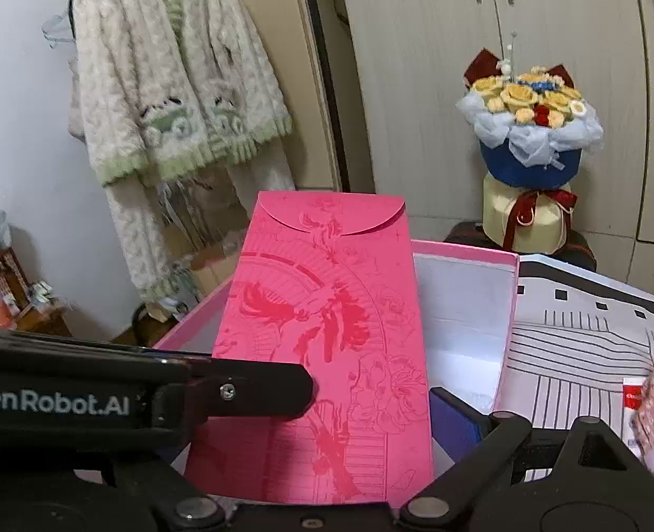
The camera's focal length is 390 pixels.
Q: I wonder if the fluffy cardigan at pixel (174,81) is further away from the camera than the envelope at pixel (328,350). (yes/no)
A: yes
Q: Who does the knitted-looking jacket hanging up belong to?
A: I can't tell who owns the jacket just from a picture of it.
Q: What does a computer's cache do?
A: It keeps frequently used data close at hand so that it can be fetched more quickly.
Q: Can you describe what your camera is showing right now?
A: My black gripper is around a decorated pink envelope at a pink-edged box with a white interior, with a fluffy cream and green jacket hanging behind on the left and a bouquet of yellow flowers in front of pale cabinets on the right.
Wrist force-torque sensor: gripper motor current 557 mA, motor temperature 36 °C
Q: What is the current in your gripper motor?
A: 557 mA
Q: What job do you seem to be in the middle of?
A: I seem to be putting a pink envelope into a box or taking it out of one.
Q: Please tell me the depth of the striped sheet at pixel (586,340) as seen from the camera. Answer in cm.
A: 32.4 cm
